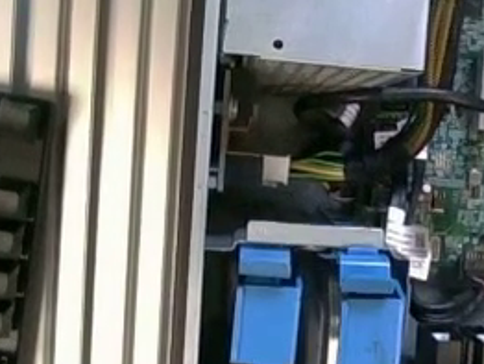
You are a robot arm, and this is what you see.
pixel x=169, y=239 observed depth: 39.0 centimetres.
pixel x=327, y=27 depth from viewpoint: 22.2 centimetres.
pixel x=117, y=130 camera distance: 38.9 centimetres.
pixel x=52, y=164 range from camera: 38.9 centimetres.
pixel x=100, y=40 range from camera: 38.8 centimetres.
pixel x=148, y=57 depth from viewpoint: 38.8 centimetres.
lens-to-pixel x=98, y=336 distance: 39.3 centimetres.
